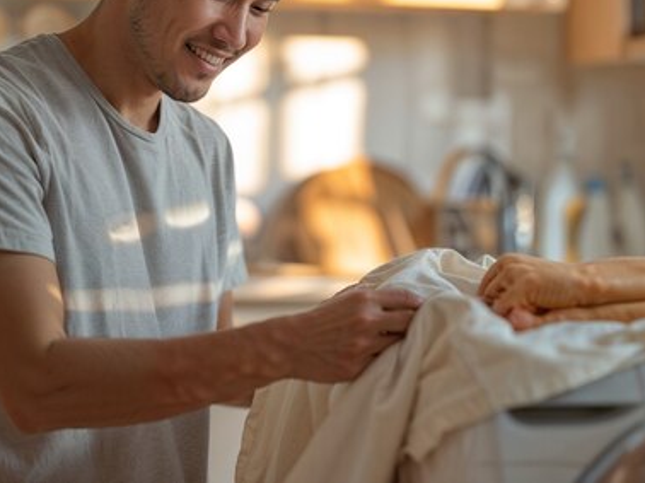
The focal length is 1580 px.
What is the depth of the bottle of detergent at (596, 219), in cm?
398.2
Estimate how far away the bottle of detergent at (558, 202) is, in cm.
400.8
